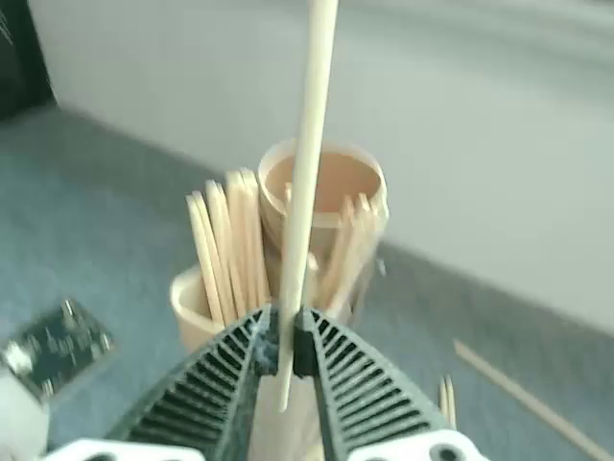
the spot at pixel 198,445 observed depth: 7.8 cm
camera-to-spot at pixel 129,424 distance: 8.0 cm
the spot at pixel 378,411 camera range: 8.6 cm
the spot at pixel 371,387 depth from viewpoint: 9.2 cm
